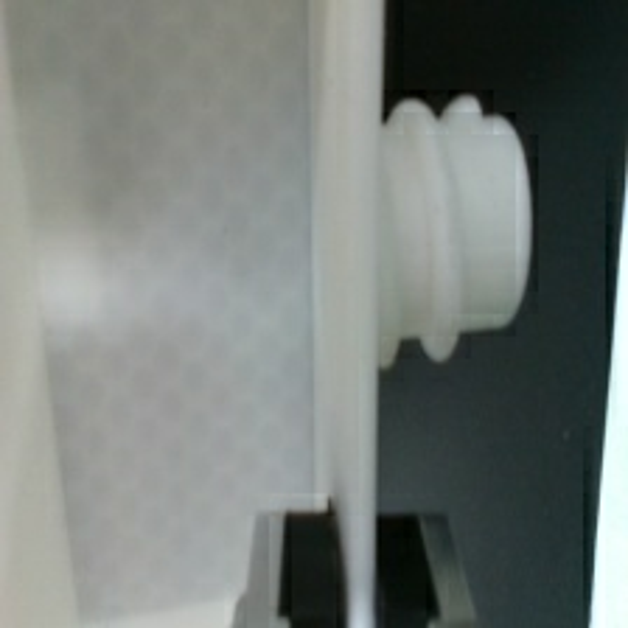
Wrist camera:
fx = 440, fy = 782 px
the point at (553,43) further than 2 inches from cam
(Y/N)
Y.

Length of the straight line joining the point at (562,102) and the point at (562,514)? Report lengths in inches. Leave out the unit.
2.6

Which is closer to the camera if you compare the point at (562,514) and the point at (562,102)?
point at (562,102)

Could you estimate how far the point at (576,203) is from the camera? Report lengths in inches. Leave out the unit.
4.5

Say the depth of the point at (522,424). Report lengths in inches. Leave out the unit.
4.8

How far does the camera sit from the point at (483,35)? Report lengths in inches. Leave out the unit.
4.0

